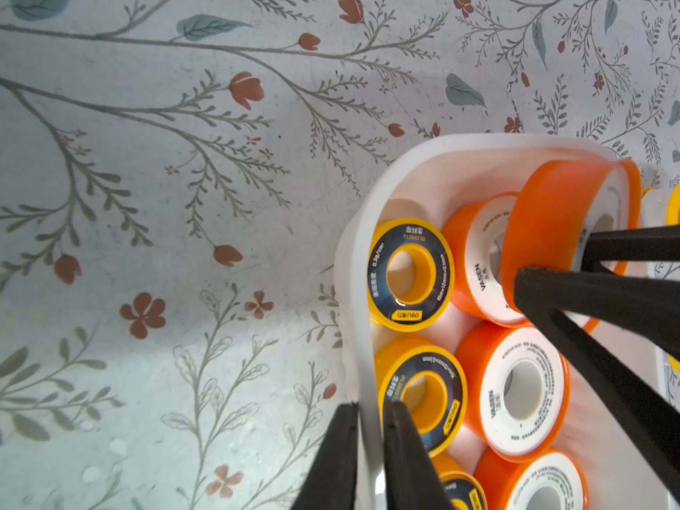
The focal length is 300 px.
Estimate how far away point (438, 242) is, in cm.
14.7
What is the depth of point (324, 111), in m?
0.154
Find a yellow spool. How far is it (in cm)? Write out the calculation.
Location: (412, 360)
Edges: (378, 351), (461, 422)
Size in pixels = sqrt((461 - 378)^2 + (422 - 351)^2) = 109 px
Real size ≈ 5.6 cm
Distance = focal length * real size / size in pixels = 300 * 5.6 / 109 = 15.4 cm
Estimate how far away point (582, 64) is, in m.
0.232
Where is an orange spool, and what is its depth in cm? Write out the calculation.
Location: (573, 196)
Edges: (530, 178), (583, 249)
Size in pixels = sqrt((583 - 530)^2 + (249 - 178)^2) = 89 px
Real size ≈ 3.3 cm
Distance = focal length * real size / size in pixels = 300 * 3.3 / 89 = 11.1 cm
